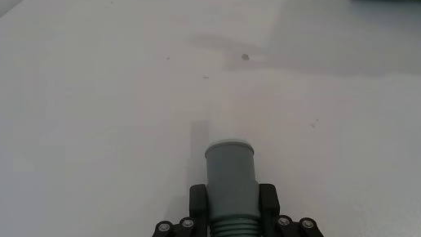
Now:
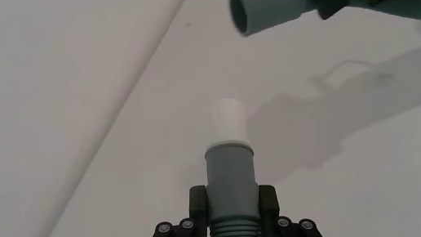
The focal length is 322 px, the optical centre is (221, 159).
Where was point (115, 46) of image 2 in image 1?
out of view
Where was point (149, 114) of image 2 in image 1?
out of view
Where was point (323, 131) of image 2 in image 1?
[383, 49]
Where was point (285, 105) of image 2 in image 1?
[343, 5]
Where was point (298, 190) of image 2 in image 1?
[333, 107]
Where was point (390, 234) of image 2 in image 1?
out of view
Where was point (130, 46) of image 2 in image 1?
out of view
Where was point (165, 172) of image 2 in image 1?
[165, 36]
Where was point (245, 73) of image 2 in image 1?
out of view
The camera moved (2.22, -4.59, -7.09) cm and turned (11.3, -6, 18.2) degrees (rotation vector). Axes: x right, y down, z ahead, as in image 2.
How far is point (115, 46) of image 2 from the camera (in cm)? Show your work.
Same point in image 1: out of view, so can't triangulate
Depth by eye ≈ 44.5 cm
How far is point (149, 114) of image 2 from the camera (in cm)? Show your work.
Same point in image 1: out of view, so can't triangulate
Depth by eye ≈ 40.1 cm
